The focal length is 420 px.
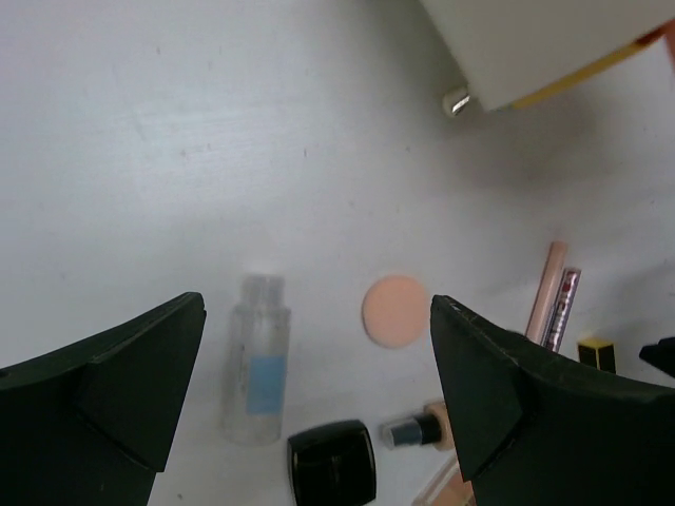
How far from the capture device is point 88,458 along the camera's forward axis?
8.1 cm

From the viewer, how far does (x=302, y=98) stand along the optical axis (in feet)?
1.059

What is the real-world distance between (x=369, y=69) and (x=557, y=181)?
0.213 metres

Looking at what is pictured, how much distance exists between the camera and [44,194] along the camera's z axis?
27.3 cm

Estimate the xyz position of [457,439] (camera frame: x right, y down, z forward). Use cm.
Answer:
(3.7, 5.2, 11.8)

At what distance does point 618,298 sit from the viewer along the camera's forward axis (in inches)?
16.70

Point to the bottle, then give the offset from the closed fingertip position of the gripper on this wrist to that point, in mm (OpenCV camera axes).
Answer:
(255,358), offset (-44, 52, 128)

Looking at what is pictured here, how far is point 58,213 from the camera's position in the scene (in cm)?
27.5

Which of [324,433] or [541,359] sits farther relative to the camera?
[324,433]

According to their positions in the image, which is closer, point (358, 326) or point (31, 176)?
point (31, 176)

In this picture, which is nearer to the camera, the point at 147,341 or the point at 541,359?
the point at 541,359

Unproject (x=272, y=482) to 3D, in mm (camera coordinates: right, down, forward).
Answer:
(-44, 176, 321)

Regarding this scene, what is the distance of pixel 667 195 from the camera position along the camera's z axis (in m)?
0.443

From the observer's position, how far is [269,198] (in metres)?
0.317

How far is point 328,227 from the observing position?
1.086ft

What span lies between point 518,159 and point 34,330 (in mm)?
413

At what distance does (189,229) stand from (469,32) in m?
0.227

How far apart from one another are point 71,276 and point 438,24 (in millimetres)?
302
